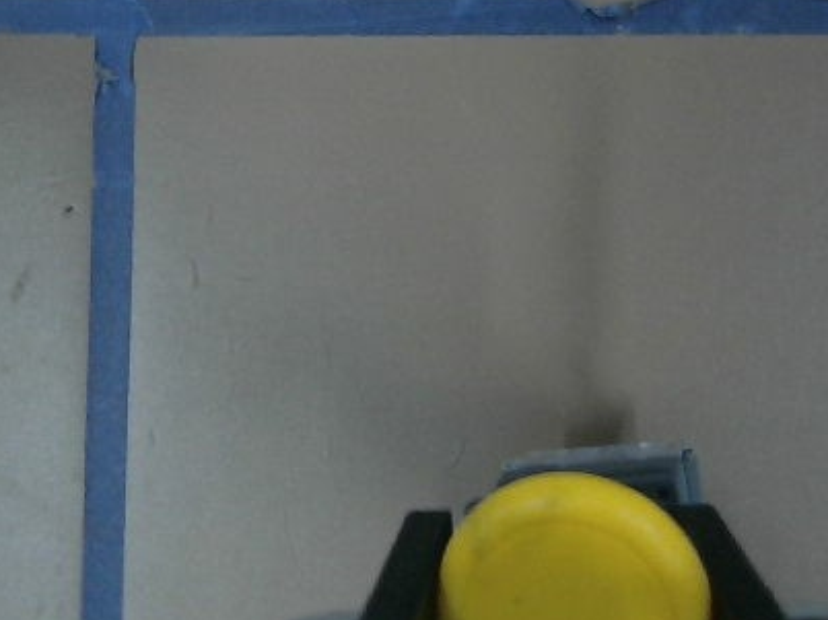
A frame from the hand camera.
Determine whether the yellow button is within 10 mm of the end-effector fingertips.
No
